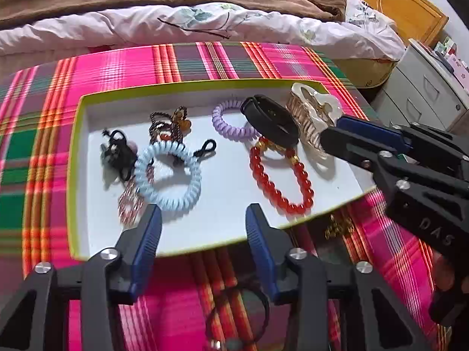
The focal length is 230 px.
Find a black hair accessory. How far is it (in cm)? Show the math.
Position in the image: (269, 118)
Edges: (244, 100), (298, 139)
Apparent span = √((298 − 244)² + (139 − 100)²) = 67 px
True span ≈ 6.5 cm
Distance from the camera = focal length × true span ÷ apparent span = 230 × 6.5 ÷ 67 = 22.3 cm
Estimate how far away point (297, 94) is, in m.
0.234
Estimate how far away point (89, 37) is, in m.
0.471
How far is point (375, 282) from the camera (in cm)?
5.6
